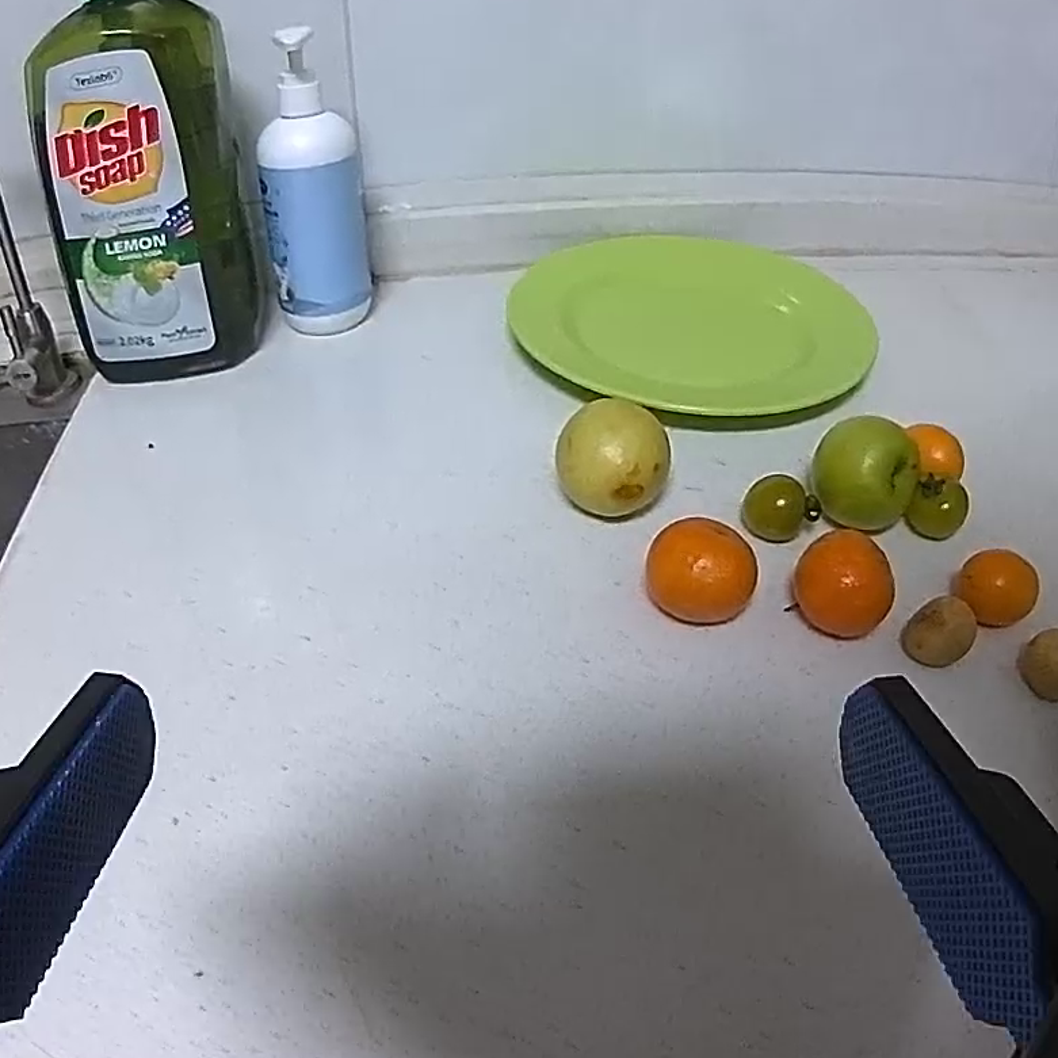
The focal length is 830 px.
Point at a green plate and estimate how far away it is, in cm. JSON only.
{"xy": [668, 323], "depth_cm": 49.1}
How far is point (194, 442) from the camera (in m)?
0.416
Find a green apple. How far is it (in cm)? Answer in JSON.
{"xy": [863, 474], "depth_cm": 32.1}
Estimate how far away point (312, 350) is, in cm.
48.8
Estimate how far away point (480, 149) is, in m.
0.538
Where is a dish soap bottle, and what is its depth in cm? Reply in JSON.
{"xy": [126, 90], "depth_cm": 36.4}
